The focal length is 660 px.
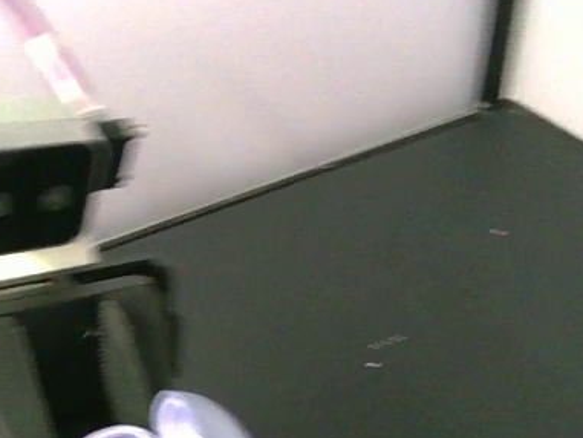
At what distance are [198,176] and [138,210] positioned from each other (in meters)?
0.086

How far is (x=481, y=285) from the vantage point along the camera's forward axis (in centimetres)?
67.5

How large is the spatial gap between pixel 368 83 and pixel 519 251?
0.301 m

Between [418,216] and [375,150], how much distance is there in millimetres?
140

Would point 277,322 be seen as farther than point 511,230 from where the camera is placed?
No

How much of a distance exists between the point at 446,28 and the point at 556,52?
5.32 inches

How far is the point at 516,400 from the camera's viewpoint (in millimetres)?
571

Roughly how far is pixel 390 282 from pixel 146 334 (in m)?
0.500

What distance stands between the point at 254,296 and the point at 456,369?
20.2cm

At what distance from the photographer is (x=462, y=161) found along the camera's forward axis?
2.745ft

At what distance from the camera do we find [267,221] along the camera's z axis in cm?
76.5

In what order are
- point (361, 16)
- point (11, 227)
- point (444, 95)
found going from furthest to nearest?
point (444, 95) → point (361, 16) → point (11, 227)

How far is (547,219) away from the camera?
0.745m

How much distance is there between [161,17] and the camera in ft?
2.275

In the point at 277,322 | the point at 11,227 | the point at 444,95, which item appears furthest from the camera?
the point at 444,95

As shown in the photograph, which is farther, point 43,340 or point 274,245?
point 274,245

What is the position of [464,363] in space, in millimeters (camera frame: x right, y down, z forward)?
(148, 126, 601)

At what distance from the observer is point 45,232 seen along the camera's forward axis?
0.643 ft

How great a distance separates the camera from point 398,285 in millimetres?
679

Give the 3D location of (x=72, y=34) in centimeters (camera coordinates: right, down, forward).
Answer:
(-22.3, -18.9, 65.5)

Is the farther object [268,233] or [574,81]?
[574,81]

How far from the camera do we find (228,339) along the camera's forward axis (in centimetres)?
63.0

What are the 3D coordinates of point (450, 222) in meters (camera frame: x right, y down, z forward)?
(0.169, 0.004, 0.749)
